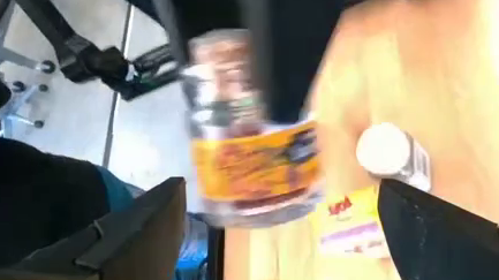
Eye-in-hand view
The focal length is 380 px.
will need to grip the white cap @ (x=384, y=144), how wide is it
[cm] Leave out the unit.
4.6

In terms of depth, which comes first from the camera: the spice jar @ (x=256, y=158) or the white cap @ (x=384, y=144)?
spice jar

